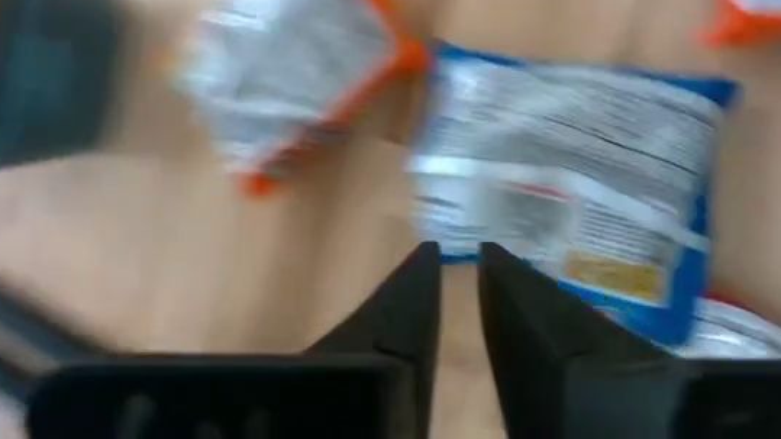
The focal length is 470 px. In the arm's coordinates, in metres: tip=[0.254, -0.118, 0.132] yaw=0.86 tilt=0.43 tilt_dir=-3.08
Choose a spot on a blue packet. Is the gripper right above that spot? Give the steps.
Blue packet: at (578, 209)
Going straight down, the gripper lands at: (517, 216)
Offset right in the image ~ 0.026 m
Offset up in the image ~ 0.004 m
Image right, in the arm's axes = (cos(yaw), sin(yaw)) = (cos(0.86), sin(0.86)) = (0.652, 0.758)
Image up, in the arm's axes = (-sin(yaw), cos(yaw)) = (-0.758, 0.652)
Move = offset right * image right + offset up * image up = 0.026 * (0.652, 0.758) + 0.004 * (-0.758, 0.652) = (0.014, 0.022) m
New position = tip + move = (0.254, -0.118) + (0.014, 0.022) = (0.268, -0.096) m
Distance to move = sqrt(0.014**2 + 0.022**2) = 0.026 m
Lined up (within 0.02 m)? 0.026 >= 0.02, so no
